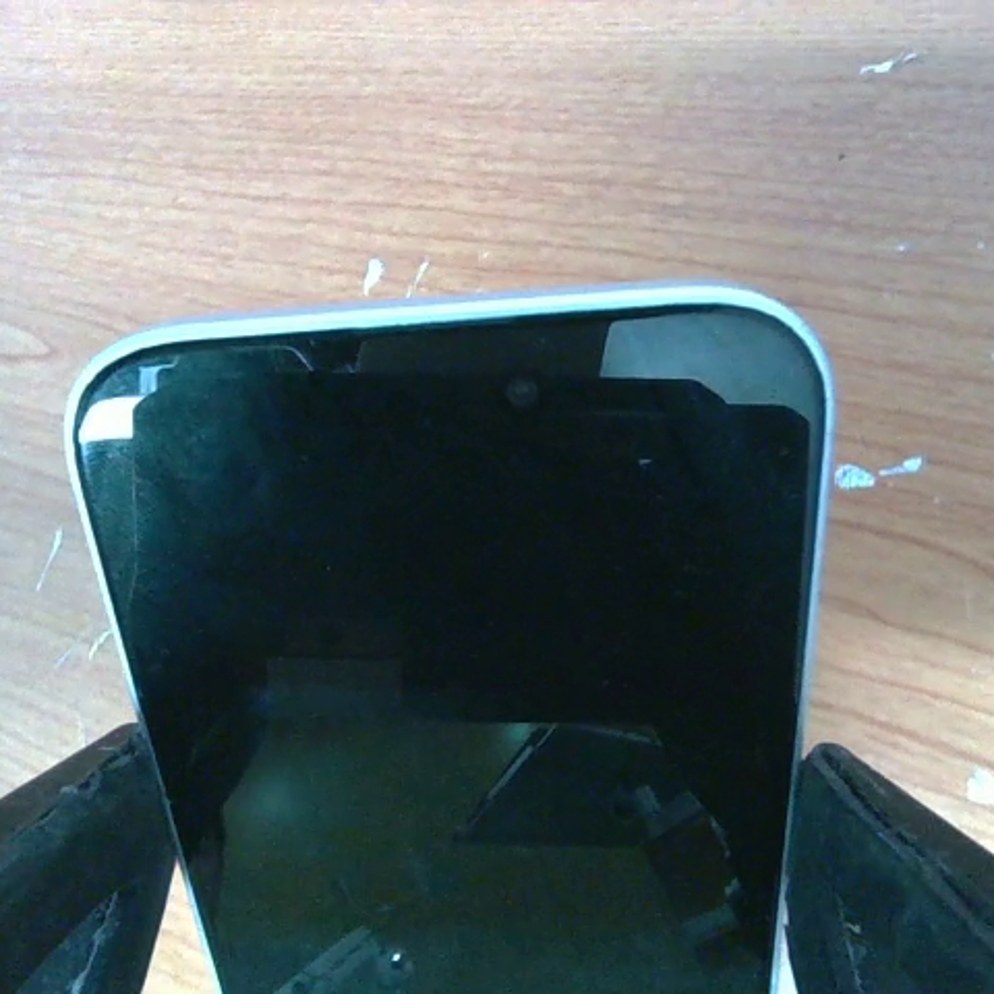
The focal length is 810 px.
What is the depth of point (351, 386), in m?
0.074
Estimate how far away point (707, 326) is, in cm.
7.0
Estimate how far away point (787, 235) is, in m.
0.160
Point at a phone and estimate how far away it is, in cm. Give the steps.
Pixel: (458, 570)
Edges: (119, 638), (812, 638)
Size in the image = 812 - 119 = 693 px
True size: about 7.1 cm
Depth = focal length * true size / size in the image = 810 * 7.1 / 693 = 8.3 cm
